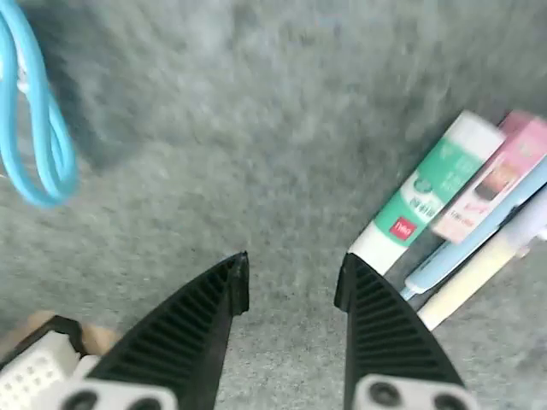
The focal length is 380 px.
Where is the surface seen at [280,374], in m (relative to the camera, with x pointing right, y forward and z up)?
(0.000, 0.236, -0.103)

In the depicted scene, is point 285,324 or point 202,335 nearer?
point 202,335

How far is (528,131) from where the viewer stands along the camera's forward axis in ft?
0.505

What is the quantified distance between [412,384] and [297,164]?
0.123m

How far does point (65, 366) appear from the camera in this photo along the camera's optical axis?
21.6cm

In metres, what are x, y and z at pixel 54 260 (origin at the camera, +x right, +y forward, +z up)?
(-0.123, 0.209, -0.030)

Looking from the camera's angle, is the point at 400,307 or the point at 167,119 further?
the point at 167,119

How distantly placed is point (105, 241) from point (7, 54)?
9.7 centimetres

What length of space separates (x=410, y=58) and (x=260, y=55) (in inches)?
2.52

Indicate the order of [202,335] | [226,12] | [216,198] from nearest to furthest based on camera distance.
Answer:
[202,335], [226,12], [216,198]

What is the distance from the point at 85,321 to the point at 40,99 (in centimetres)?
13.4

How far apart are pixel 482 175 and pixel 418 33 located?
0.214ft

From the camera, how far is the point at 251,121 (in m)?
0.176

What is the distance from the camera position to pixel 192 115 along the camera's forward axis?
177 mm

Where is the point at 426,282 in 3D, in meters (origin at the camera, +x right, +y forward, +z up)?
(0.075, 0.198, -0.040)

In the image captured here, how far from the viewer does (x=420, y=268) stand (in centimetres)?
20.0

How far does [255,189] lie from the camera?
0.189 m

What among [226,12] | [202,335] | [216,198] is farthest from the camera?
[216,198]

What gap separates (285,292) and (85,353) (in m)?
0.130

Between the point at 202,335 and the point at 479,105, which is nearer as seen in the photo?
the point at 202,335

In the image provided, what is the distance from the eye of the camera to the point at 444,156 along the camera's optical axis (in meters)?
0.161

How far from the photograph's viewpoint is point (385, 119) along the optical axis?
174 millimetres

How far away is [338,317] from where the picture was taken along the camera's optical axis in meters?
0.217
